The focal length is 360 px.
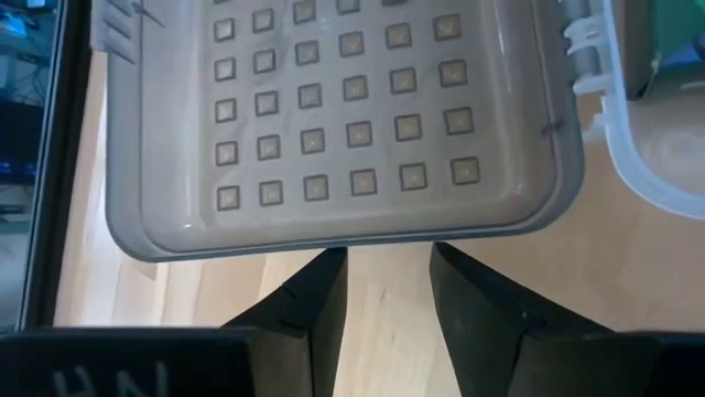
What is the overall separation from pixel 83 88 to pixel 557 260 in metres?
0.373

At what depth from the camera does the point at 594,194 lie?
113 millimetres

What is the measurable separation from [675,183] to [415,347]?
10.1cm

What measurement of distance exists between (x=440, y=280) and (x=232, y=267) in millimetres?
139

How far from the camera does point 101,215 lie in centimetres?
28.4

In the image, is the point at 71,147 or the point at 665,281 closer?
the point at 665,281

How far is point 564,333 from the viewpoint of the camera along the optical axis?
5.7 centimetres

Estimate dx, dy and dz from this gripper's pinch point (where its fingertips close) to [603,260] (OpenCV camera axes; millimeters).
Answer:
(67, -1, 1)

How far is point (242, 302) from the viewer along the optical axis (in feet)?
0.638

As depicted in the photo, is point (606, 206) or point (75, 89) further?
point (75, 89)

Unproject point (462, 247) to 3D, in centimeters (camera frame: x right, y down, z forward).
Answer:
(4.0, 1.7, 13.3)

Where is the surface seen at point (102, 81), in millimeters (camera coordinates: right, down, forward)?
(-210, -100, 293)

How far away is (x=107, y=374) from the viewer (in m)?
0.036

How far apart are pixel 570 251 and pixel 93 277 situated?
0.335 metres

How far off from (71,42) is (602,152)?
1.240ft

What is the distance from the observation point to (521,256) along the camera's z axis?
12.3 centimetres

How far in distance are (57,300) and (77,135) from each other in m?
0.151

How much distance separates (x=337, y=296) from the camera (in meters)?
0.084

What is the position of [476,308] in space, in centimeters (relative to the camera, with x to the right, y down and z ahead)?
(2.5, 2.2, 7.4)

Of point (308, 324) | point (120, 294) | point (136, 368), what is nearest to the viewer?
point (136, 368)

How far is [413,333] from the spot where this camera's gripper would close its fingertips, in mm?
49

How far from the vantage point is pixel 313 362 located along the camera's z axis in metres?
0.064

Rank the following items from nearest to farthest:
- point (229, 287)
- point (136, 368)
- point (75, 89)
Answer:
1. point (136, 368)
2. point (229, 287)
3. point (75, 89)

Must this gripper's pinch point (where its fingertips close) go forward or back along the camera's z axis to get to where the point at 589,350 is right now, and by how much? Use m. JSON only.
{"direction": "back", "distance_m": 0.067}

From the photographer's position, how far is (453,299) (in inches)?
3.39

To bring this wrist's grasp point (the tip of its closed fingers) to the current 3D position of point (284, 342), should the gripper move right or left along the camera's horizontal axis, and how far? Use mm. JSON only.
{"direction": "left", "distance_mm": 20}

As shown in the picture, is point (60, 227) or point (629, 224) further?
point (60, 227)
